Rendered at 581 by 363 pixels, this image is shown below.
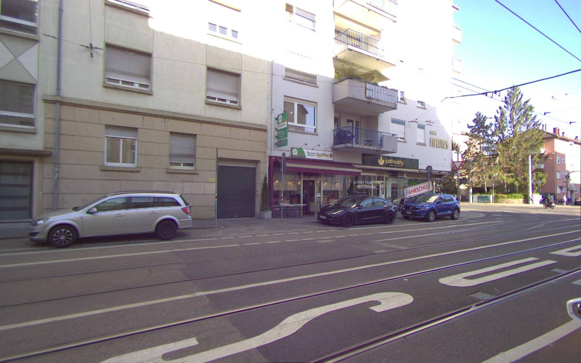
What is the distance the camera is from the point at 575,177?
2470 inches

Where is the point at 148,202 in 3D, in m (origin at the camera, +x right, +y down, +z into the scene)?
(-4.61, 0.57, 9.50)

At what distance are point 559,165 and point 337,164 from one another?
63.5 metres

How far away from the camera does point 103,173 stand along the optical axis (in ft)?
39.6

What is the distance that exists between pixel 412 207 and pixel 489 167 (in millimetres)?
45514

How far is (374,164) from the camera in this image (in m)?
20.6

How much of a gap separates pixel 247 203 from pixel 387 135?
32.3 ft

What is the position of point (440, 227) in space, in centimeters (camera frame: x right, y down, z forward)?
(627, 177, 1268)

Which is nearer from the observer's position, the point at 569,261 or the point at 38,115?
the point at 569,261

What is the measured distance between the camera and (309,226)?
42.1ft

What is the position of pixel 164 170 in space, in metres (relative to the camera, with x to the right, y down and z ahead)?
(-5.71, -0.58, 13.30)

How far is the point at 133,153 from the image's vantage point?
1286cm

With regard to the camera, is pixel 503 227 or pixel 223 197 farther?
pixel 223 197

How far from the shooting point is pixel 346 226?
13.1 meters

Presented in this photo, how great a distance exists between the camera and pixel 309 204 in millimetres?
19136

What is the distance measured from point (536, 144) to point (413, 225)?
51.2 metres

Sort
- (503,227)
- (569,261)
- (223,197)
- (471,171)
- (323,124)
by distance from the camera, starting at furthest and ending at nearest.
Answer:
1. (471,171)
2. (323,124)
3. (223,197)
4. (503,227)
5. (569,261)

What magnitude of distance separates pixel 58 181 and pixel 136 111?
393 centimetres

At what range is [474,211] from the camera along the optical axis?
2256cm

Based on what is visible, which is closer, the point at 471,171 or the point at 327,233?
the point at 327,233

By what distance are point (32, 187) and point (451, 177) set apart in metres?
64.7

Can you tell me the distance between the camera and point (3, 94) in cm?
1278

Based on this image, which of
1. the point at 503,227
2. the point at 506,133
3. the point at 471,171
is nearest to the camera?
the point at 503,227
